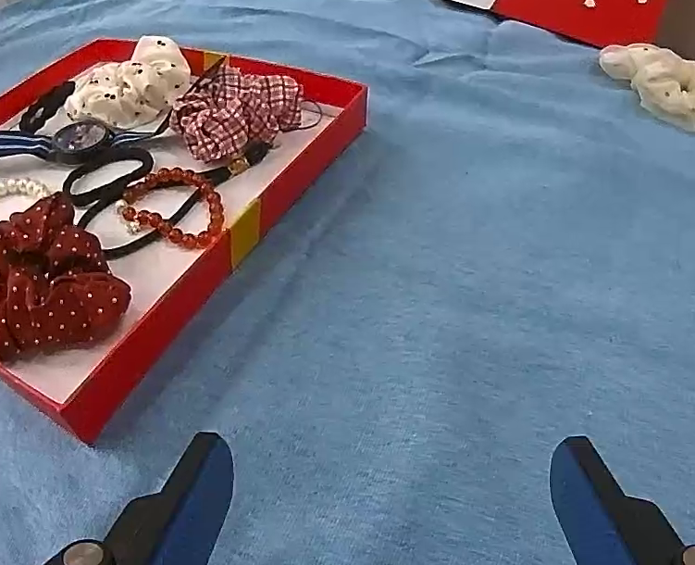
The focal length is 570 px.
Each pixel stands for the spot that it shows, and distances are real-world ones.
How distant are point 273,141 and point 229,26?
0.738 ft

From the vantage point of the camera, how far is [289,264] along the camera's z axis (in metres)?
0.285

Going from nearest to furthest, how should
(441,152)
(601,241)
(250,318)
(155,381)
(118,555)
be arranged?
(118,555) → (155,381) → (250,318) → (601,241) → (441,152)

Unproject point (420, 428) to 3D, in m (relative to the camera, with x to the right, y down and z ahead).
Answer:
(0.029, 0.059, 0.223)

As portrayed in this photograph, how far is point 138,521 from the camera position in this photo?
0.265 ft

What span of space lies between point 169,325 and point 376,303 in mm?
96

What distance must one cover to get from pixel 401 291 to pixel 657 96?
0.300m

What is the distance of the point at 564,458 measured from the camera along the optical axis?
102 mm

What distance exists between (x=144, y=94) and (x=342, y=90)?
0.431 ft

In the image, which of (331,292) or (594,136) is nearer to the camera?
(331,292)

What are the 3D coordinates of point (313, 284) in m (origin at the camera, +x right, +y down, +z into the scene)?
(-0.017, 0.001, 0.277)

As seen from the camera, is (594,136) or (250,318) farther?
(594,136)

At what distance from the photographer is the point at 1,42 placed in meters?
0.509

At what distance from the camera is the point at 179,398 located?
0.228 meters

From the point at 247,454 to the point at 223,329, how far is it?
2.53 inches

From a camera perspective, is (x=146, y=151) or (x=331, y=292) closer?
(x=331, y=292)

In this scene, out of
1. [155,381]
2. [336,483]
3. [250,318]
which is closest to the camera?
[336,483]

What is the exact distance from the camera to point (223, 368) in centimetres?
24.0

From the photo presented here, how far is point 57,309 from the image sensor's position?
0.221 m

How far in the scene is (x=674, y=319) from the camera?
10.40 inches

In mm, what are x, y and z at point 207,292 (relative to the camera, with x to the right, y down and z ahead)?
(-65, 4, 261)

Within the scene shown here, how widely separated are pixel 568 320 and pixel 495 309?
0.037 metres

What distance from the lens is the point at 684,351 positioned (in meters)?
0.250
